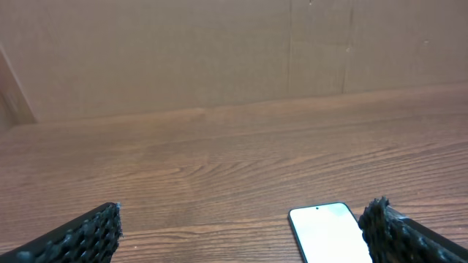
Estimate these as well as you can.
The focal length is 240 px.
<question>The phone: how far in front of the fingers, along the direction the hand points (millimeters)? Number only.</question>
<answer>122</answer>
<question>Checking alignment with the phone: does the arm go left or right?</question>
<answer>right</answer>
